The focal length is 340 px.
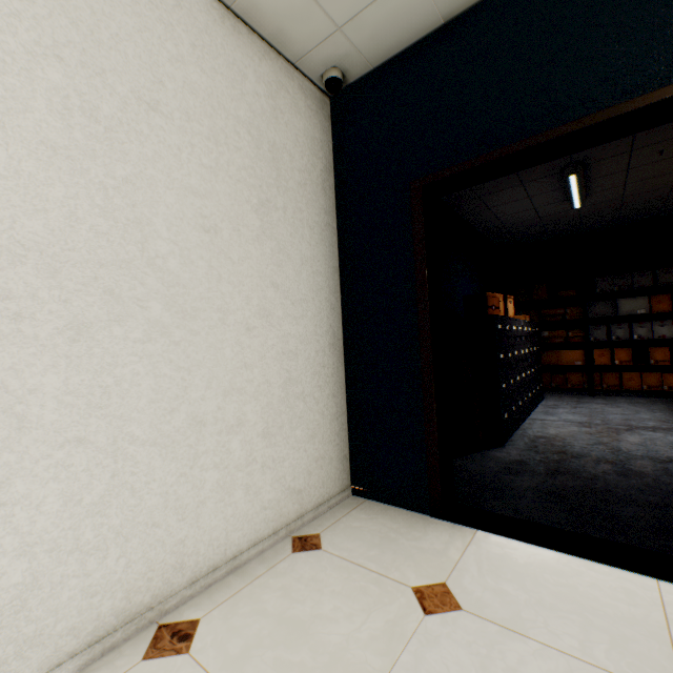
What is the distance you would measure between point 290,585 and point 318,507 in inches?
25.1

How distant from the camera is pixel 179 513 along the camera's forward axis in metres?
1.49

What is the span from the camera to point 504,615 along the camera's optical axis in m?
1.32

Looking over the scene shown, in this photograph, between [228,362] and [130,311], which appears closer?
[130,311]

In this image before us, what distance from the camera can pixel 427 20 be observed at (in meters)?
2.01

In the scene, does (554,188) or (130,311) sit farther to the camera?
(554,188)

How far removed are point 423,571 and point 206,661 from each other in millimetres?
963

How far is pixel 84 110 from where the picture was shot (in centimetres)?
131

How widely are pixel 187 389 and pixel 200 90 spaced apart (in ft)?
4.93

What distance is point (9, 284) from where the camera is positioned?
1.11 metres

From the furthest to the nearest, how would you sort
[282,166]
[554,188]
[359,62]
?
[554,188] > [359,62] > [282,166]

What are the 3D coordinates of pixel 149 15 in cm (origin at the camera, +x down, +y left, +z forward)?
(-146, 85, 153)

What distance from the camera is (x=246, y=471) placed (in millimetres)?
1785

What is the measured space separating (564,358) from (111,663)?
712 centimetres

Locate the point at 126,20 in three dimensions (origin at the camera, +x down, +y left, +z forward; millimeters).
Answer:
(-1363, 905, 1451)

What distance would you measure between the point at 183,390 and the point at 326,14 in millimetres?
2237

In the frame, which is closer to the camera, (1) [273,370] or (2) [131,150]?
(2) [131,150]

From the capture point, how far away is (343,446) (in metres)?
2.45

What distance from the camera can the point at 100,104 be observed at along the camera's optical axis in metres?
1.35

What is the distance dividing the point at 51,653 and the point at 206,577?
1.84ft

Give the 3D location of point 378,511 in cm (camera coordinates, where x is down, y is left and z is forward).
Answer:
(115, -27, 220)

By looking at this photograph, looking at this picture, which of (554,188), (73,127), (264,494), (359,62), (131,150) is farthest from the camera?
(554,188)

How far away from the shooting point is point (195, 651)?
1233 millimetres
